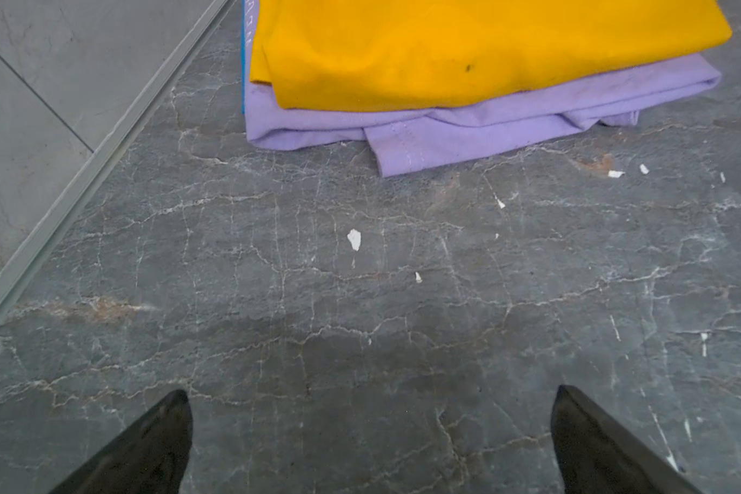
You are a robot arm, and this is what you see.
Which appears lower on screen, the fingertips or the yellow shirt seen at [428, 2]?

The fingertips

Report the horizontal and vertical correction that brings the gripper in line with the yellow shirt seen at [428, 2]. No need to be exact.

Right by 24 mm, up by 92 mm

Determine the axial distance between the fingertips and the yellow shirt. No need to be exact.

Approx. 115 mm

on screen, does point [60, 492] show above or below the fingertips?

Below

